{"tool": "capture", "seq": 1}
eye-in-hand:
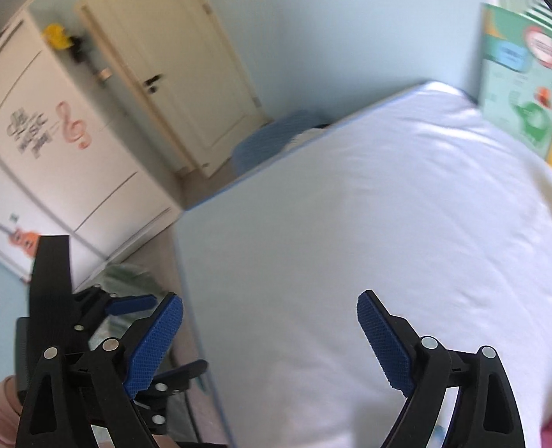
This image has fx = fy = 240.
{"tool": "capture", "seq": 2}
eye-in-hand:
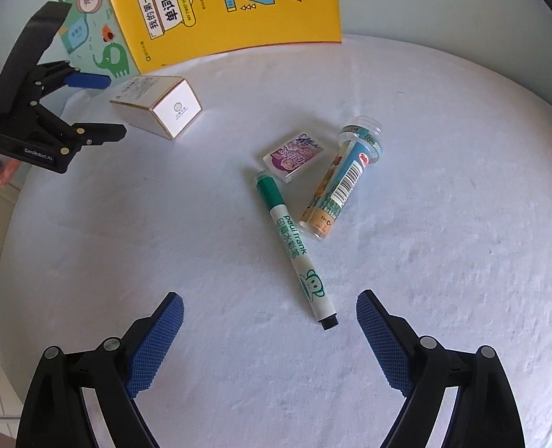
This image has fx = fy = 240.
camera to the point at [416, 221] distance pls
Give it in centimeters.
14.4 cm
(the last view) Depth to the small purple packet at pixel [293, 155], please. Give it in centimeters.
17.4 cm
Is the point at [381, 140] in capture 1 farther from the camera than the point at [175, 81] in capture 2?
yes
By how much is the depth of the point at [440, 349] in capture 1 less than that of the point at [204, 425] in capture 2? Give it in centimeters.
5.4 cm
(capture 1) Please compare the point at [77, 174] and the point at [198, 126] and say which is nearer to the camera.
the point at [77, 174]
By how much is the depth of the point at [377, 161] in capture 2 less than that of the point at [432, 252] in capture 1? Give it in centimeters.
6.1 cm
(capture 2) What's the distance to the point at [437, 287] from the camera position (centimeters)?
12.6 cm
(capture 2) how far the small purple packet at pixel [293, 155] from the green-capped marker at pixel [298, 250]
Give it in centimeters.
7.4 cm
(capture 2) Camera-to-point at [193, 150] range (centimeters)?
20.5 cm
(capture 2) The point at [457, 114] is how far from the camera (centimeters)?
17.2 cm
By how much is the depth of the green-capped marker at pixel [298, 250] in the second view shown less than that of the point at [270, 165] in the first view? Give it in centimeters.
26.6 cm
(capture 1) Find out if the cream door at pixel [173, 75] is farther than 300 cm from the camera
no
